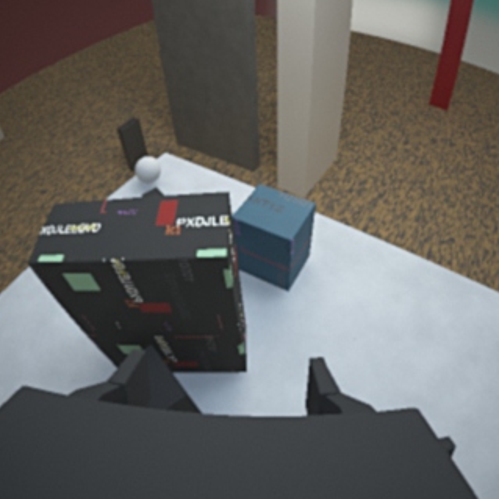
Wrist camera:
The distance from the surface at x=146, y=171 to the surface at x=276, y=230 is 25.6 cm.
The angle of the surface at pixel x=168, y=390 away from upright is 90°.
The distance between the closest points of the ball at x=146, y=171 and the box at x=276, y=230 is 18.7 cm.
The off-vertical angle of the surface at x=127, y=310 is 0°.
